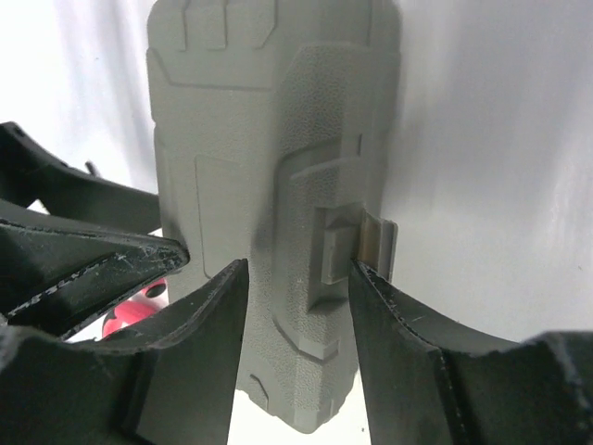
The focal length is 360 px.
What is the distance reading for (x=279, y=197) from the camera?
14.2 cm

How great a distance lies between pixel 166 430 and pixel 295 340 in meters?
0.092

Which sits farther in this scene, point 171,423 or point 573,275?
point 573,275

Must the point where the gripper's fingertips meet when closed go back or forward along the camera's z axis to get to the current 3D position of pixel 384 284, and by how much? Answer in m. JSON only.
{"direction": "back", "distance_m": 0.040}

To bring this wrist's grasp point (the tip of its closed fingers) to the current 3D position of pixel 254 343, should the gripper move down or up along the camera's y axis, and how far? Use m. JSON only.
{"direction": "down", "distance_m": 0.044}

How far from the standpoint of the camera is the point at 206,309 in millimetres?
91

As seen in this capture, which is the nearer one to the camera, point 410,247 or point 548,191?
point 548,191

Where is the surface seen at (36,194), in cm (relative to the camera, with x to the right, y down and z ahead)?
(-17.6, -1.6, 24.2)

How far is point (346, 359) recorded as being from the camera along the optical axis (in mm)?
159

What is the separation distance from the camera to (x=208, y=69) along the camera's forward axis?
152 millimetres

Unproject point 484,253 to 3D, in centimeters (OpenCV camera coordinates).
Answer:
(7.6, 1.4, 14.6)

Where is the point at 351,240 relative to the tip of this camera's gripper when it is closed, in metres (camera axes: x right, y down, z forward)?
(0.023, -0.008, -0.006)

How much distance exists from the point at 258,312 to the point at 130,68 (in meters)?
0.233

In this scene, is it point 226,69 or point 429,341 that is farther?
point 226,69

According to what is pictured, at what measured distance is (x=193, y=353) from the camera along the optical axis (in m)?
0.074

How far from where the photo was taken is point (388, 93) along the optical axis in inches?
6.10

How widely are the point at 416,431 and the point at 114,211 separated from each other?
24.8cm

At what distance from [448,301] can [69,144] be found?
41.5 cm

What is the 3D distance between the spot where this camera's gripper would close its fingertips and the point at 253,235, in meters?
0.023

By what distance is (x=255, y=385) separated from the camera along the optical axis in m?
0.184

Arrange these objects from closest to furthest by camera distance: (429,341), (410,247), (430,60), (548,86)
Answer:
1. (429,341)
2. (548,86)
3. (430,60)
4. (410,247)

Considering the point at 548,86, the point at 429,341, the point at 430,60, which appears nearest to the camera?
the point at 429,341

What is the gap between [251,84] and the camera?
0.137 metres

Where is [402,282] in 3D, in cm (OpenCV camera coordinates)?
(5.0, 3.0, 17.2)

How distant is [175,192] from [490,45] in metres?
0.157

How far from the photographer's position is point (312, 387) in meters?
0.156

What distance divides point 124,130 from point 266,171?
22.9 centimetres
